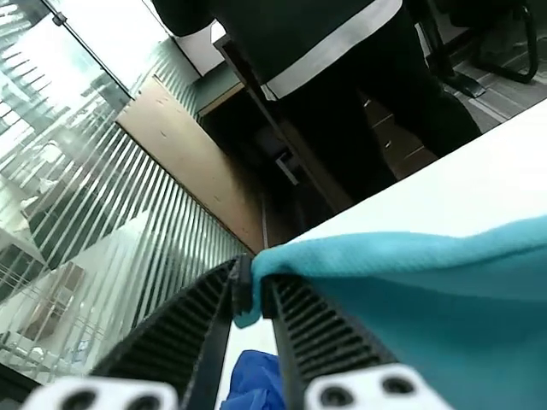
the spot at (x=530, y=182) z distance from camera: 48 centimeters
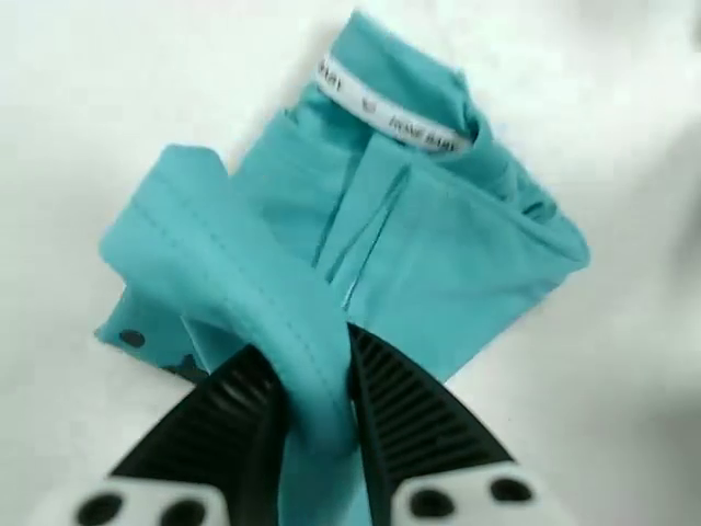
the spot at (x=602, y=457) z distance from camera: 24 centimeters
